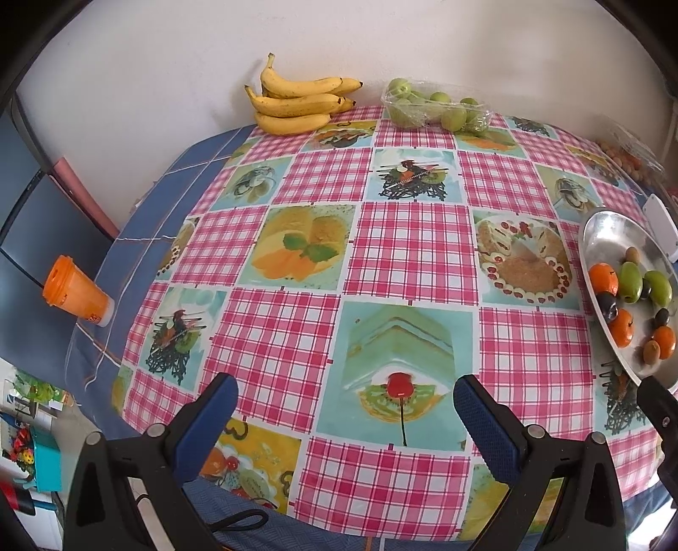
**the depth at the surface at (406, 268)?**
238 millimeters

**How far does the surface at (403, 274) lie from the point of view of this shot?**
235 millimeters

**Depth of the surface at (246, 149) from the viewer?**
438 millimeters

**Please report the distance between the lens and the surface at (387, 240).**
258 millimeters

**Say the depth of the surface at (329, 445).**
176 millimeters

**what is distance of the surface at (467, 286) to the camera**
216 millimeters

